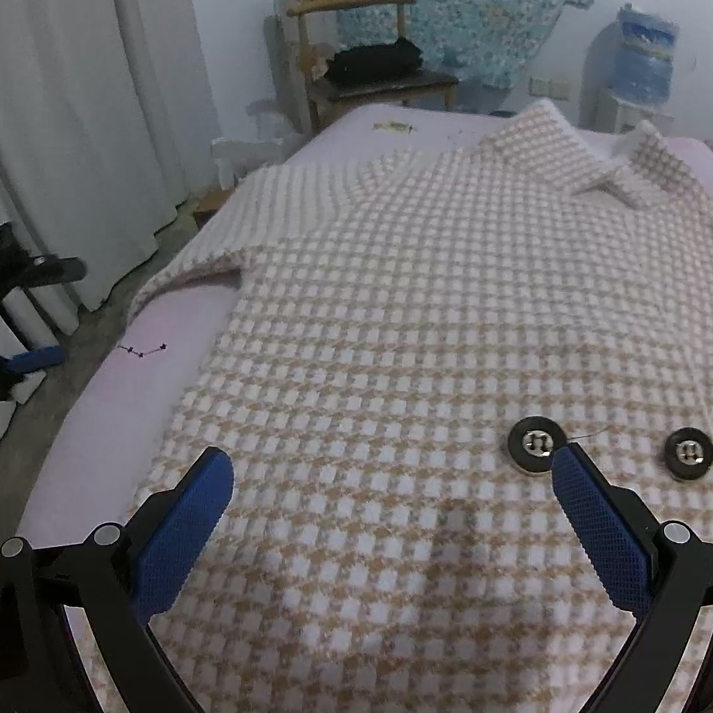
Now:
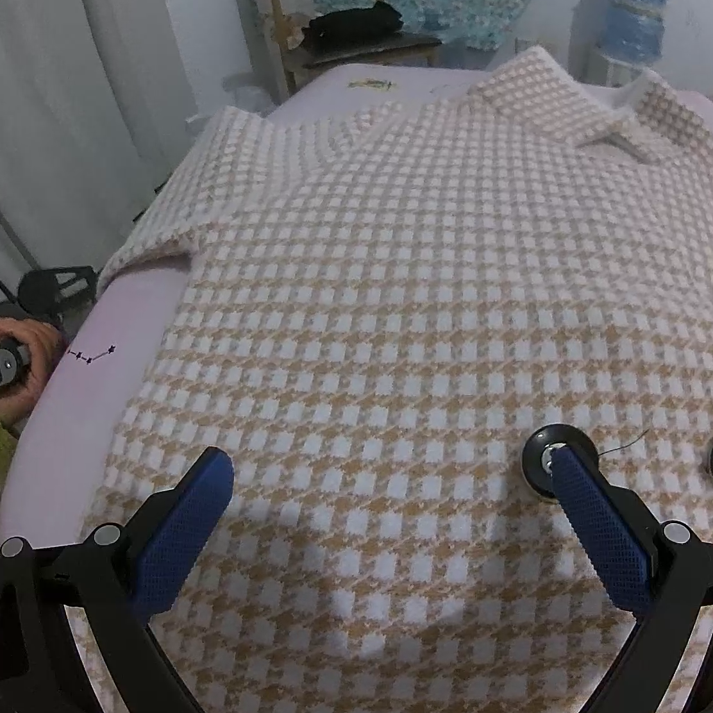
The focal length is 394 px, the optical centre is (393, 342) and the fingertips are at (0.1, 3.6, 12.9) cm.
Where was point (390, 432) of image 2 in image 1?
[407, 418]
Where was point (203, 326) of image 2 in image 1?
[254, 331]
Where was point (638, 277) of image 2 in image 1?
[613, 307]
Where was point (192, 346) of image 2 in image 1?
[245, 347]
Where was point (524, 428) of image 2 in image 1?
[511, 420]
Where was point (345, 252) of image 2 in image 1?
[374, 279]
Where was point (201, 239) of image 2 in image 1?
[251, 258]
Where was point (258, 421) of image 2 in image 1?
[301, 408]
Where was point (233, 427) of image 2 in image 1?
[280, 412]
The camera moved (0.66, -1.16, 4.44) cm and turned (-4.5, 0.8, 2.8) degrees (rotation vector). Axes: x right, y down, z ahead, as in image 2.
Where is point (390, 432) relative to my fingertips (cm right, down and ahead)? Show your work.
In image 1: (407, 418)
Lens distortion: small
Corrected for the turn = (407, 418) rotated by (4.5, -0.8, -2.8) degrees = (404, 386)
Shift in y = 386 − 432 = -46 px
Pixels from centre = 386 − 342 = 44 px
Depth = (focal length × move down − pixels from centre × move ahead) ÷ shift = (394 × (-1.16) − 44 × 4.44) ÷ (-46) = (-457.04 − 195.36) ÷ (-46) = -652.4 ÷ (-46) = 14.2 cm
Right of the camera = (x − centre x) × depth ÷ focal length = (390 − 393) × 14.2 ÷ 394 = -0.1 cm
Down from the camera = (y − centre y) × depth ÷ focal length = (432 − 342) × 14.2 ÷ 394 = 3.2 cm
From the fingertips = (right, down, depth) − fingertips = (-0.1, 3.2, 14.2) − (0.1, 3.6, 12.9) = (-0.2, -0.4, 1.3) cm
Between the fingers? maybe
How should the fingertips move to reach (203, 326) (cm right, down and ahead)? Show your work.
In image 1: (254, 331)
Lens distortion: too large to triangulate
Depth by eye ≈ 17.8 cm
Right of the camera ≈ -9.3 cm
Down from the camera ≈ -0.8 cm
From the fingertips = (right, down, depth) − fingertips = (-9.3, -0.8, 17.8) − (0.1, 3.6, 12.9) = (-9.4, -4.4, 4.9) cm
Between the fingers? no
